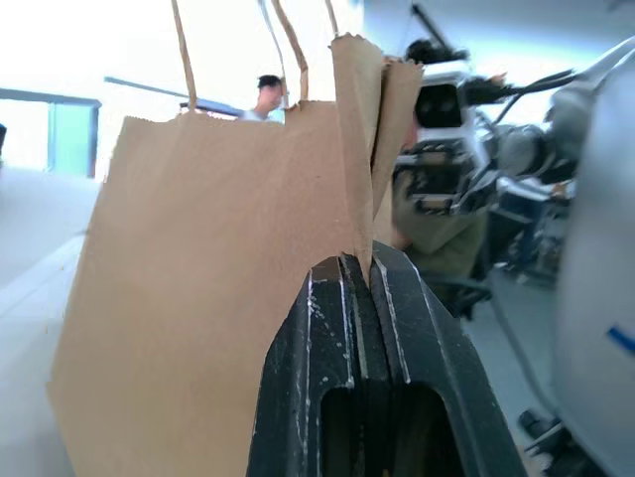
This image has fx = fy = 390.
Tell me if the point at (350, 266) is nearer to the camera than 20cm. yes
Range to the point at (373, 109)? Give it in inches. That's 3.4in.
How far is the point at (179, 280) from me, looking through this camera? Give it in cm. Depth: 14.9cm.
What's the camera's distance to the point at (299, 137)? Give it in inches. 5.0in, roughly.
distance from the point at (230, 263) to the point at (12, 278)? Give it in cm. About 34.1cm.
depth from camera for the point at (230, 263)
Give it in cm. The camera is 13.3cm from the point at (230, 263).
